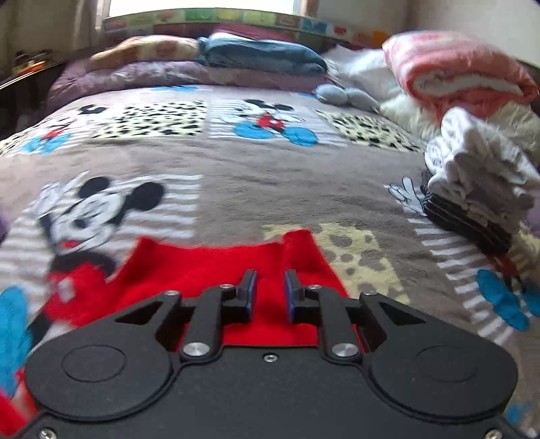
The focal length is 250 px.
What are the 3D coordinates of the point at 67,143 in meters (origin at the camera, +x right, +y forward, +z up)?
(-0.464, 0.414, 0.170)

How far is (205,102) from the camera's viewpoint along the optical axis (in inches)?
26.40

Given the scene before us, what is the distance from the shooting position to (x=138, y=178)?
328 millimetres

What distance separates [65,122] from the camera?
0.52 meters

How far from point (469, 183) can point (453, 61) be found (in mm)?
579

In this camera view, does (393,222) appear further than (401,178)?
No

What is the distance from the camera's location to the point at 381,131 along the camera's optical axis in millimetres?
661

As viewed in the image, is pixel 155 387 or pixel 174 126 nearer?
pixel 155 387

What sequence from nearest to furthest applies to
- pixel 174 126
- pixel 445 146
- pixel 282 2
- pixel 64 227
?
1. pixel 64 227
2. pixel 445 146
3. pixel 174 126
4. pixel 282 2

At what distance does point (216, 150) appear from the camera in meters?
0.41

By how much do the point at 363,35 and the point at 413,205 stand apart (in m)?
1.48

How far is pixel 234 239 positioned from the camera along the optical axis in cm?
26.2

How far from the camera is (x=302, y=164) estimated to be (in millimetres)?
413

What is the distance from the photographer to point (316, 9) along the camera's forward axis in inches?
44.07

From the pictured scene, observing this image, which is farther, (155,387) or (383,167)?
(383,167)

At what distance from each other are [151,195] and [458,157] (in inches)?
16.67

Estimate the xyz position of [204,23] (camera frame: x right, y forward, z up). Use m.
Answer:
(-0.371, 1.050, 1.080)

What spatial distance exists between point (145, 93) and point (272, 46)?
0.57 metres

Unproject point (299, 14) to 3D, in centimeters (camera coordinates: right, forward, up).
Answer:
(17.3, 115.7, 124.0)

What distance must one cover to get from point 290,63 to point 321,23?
0.58 m

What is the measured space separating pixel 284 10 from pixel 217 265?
1.63m

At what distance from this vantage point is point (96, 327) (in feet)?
0.20

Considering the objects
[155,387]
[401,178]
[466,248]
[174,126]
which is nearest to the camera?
[155,387]
